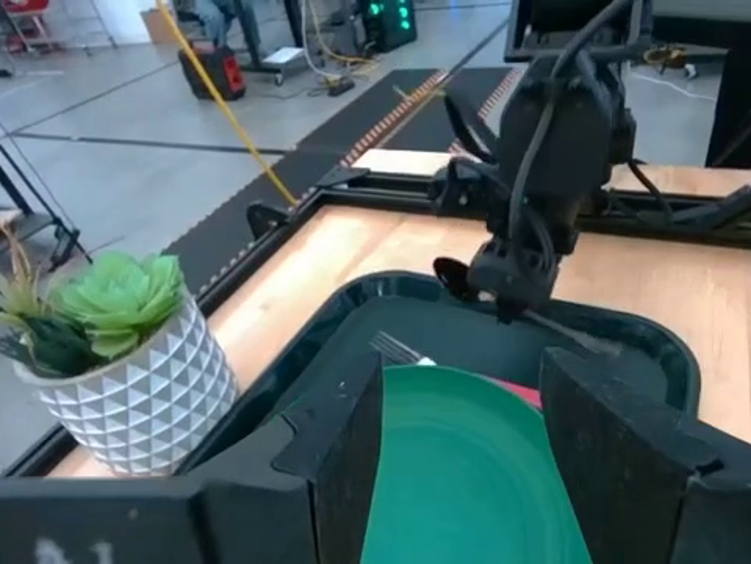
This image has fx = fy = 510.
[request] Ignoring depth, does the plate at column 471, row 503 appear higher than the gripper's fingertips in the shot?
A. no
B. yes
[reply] A
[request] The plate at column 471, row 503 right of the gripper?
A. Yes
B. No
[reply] A
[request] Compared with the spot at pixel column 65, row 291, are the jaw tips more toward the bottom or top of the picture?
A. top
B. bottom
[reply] B
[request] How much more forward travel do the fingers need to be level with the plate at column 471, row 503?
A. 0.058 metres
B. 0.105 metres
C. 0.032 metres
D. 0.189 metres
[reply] D
